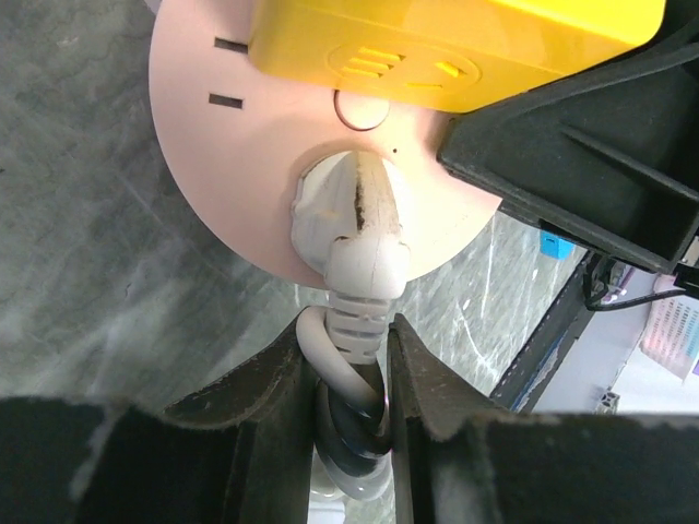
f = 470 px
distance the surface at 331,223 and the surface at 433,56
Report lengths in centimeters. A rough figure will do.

About 4 cm

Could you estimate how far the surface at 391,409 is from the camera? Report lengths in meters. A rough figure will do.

About 0.11 m

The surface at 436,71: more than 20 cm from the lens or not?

No

